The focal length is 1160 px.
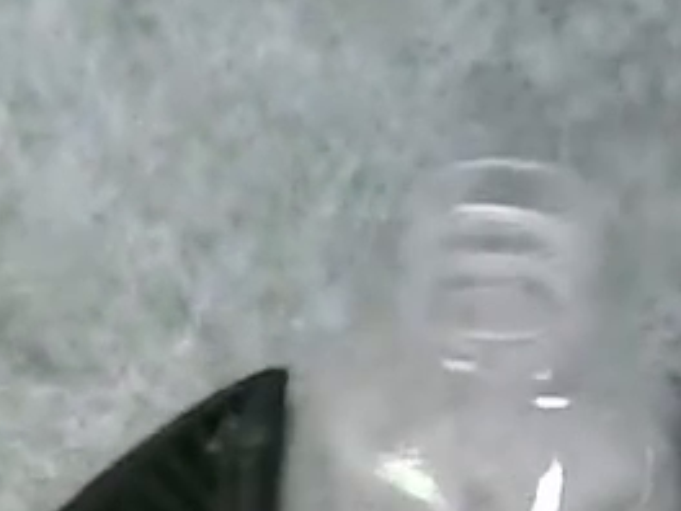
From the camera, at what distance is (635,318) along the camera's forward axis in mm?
132

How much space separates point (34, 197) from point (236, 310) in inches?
1.01

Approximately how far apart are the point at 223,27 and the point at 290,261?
0.091 ft

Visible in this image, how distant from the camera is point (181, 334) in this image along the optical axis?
0.139 meters

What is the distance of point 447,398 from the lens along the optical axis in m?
0.127

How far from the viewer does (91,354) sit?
0.464 feet

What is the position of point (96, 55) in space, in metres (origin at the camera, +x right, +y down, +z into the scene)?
(-0.026, -0.021, 0.126)

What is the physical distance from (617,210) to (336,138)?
0.033 meters

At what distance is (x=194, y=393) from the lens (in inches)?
5.63

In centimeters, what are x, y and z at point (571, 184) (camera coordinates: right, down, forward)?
(2.6, -0.8, 12.8)

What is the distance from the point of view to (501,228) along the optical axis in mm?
126

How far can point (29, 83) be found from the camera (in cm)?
12.8

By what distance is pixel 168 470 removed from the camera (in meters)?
0.110

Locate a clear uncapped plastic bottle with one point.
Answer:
(478, 509)

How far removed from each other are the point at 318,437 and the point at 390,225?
0.025m
